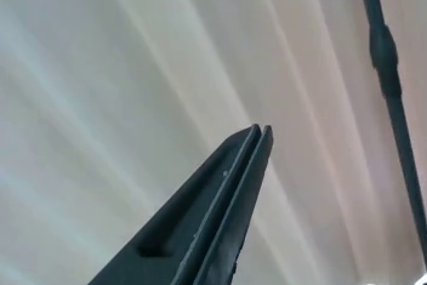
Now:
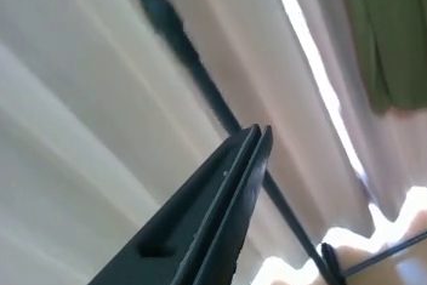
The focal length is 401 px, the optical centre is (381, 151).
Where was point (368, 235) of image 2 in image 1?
out of view
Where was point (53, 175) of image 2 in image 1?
hidden
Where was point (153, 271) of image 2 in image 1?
on the gripper
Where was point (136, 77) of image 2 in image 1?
[304, 100]
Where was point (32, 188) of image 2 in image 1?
hidden
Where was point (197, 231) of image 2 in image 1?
on the gripper
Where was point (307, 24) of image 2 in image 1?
out of view
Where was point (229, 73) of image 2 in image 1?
[384, 105]
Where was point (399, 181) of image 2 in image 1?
out of view
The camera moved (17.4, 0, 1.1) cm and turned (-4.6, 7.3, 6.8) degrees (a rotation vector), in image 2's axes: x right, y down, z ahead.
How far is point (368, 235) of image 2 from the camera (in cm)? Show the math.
Match in image 1: out of view, so can't triangulate
Estimated depth ≈ 111.1 cm
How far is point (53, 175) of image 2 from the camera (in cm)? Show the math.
Match in image 1: hidden, so can't triangulate
Estimated depth ≈ 72.0 cm
